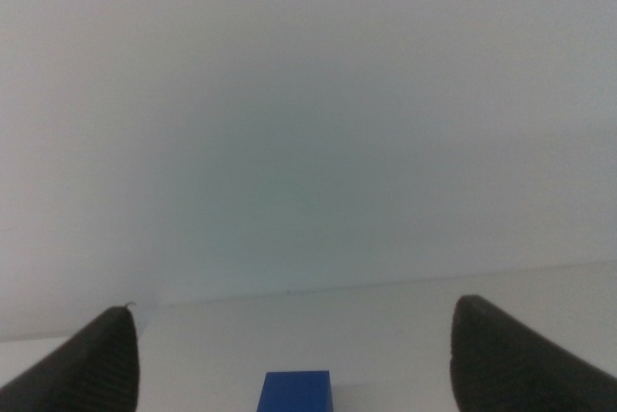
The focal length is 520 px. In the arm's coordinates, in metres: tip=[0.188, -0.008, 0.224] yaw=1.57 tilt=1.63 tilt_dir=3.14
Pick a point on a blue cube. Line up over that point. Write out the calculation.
Blue cube: at (296, 393)
Going straight down, the gripper lands: below the image
Error right in the image: about -0.007 m
Error up in the image: about 0.218 m
Image right, in the arm's axes = (cos(yaw), sin(yaw)) = (cos(1.57), sin(1.57)) = (0.001, 1.000)
Image up, in the arm's axes = (-sin(yaw), cos(yaw)) = (-1.000, 0.001)
Move = error right * image right + error up * image up = -0.007 * (0.001, 1.000) + 0.218 * (-1.000, 0.001) = (-0.218, -0.007) m
Goal = tip + move = (0.188, -0.008) + (-0.218, -0.007) = (-0.030, -0.015) m
Length of the move = sqrt((-0.218)^2 + (-0.007)^2) = 0.218 m
Lined up already (within 0.02 m)? 0.218 >= 0.02, so no
